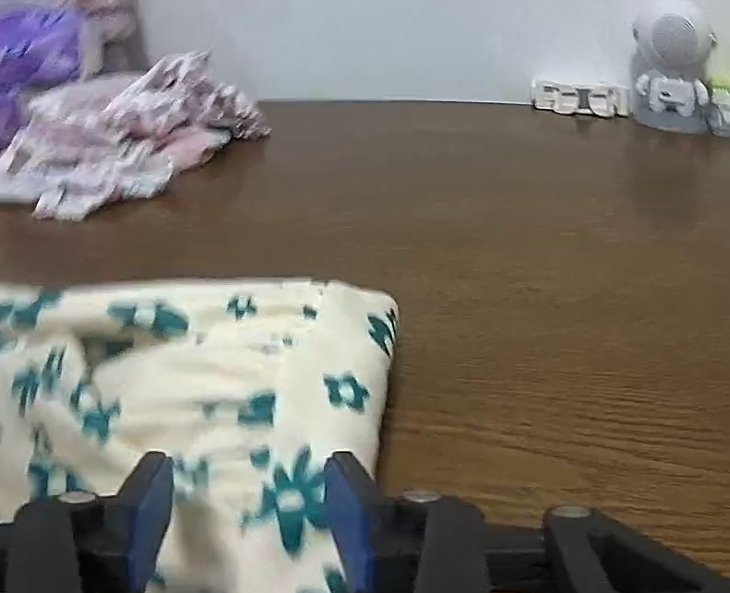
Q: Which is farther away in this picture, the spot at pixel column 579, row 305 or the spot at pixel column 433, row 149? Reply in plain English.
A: The spot at pixel column 433, row 149 is more distant.
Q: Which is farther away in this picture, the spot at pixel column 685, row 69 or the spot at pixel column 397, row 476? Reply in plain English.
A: The spot at pixel column 685, row 69 is more distant.
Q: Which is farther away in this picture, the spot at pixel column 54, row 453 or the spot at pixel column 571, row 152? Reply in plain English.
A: The spot at pixel column 571, row 152 is more distant.
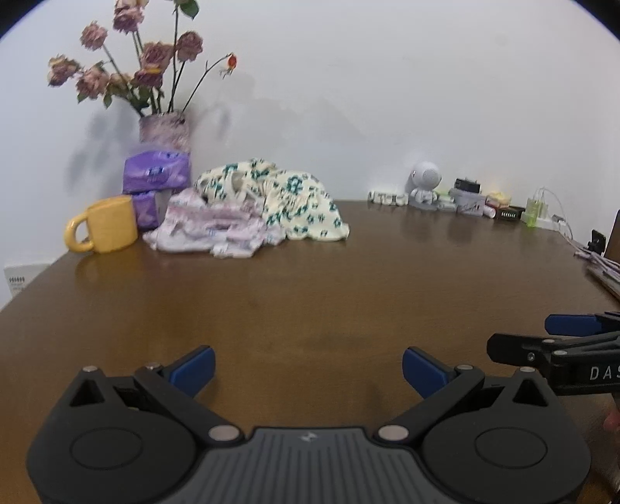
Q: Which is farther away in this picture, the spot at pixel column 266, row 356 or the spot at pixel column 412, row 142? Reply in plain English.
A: The spot at pixel column 412, row 142 is more distant.
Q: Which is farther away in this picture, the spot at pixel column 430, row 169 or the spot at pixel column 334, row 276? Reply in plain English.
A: The spot at pixel column 430, row 169 is more distant.
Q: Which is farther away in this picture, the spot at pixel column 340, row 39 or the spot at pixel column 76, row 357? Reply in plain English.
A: The spot at pixel column 340, row 39 is more distant.
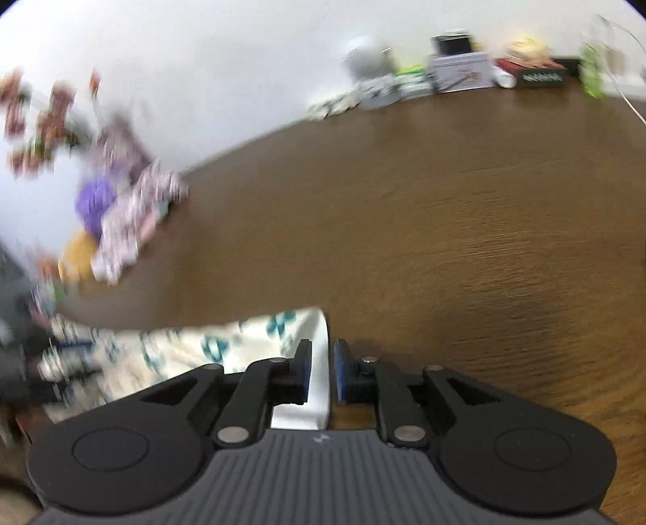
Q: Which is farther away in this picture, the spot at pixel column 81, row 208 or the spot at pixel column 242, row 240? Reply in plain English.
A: The spot at pixel column 81, row 208 is more distant.
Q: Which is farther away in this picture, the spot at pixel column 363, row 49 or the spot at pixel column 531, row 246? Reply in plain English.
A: The spot at pixel column 363, row 49 is more distant.
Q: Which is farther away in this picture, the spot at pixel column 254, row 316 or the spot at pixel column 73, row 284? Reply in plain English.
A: The spot at pixel column 73, row 284 is more distant.
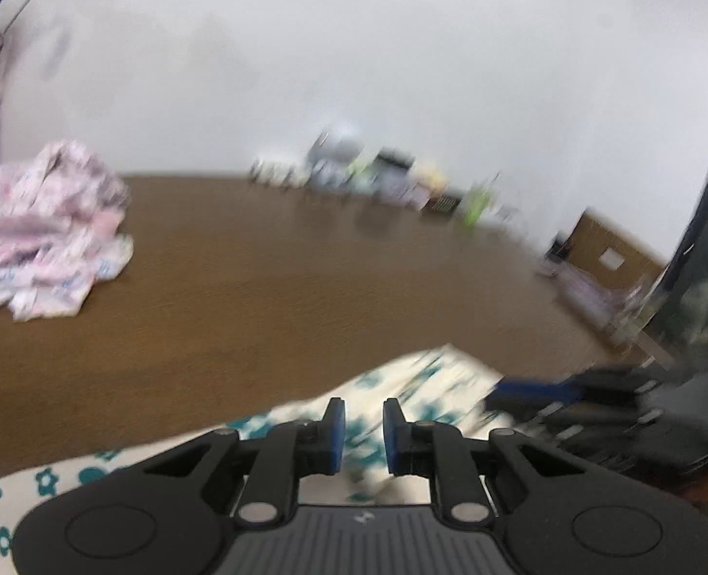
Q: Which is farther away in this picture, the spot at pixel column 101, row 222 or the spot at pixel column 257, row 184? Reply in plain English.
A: The spot at pixel column 257, row 184 is more distant.
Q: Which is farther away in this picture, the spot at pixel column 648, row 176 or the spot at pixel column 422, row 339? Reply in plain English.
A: The spot at pixel column 648, row 176 is more distant.
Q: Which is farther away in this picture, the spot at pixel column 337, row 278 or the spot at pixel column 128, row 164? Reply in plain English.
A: The spot at pixel column 128, row 164 is more distant.
